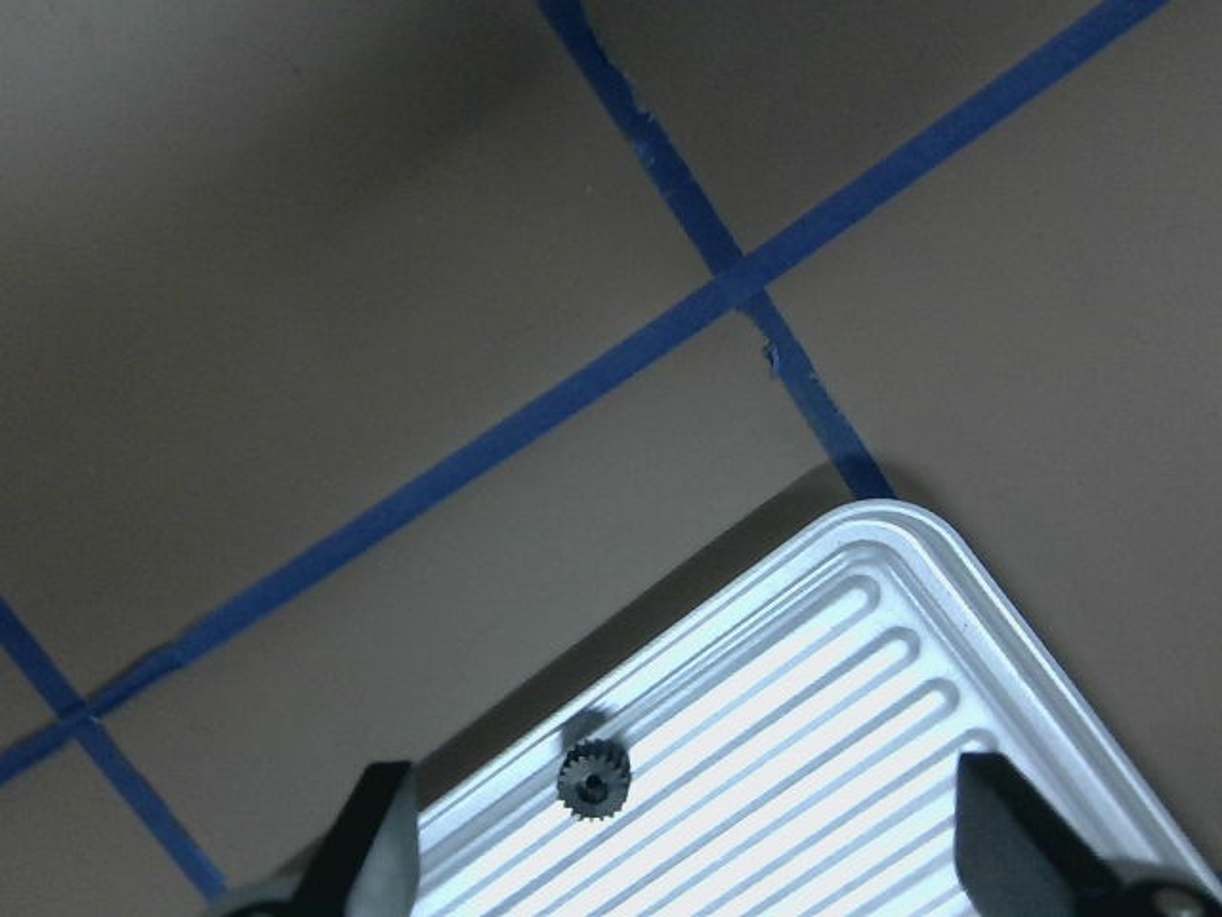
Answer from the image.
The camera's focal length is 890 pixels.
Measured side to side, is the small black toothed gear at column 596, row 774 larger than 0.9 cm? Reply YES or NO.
YES
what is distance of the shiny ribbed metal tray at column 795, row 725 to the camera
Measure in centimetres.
About 26 cm.
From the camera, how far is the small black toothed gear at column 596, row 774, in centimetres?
26 cm, roughly.
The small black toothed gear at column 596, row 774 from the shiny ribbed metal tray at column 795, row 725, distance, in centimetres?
It comes to 6 cm.
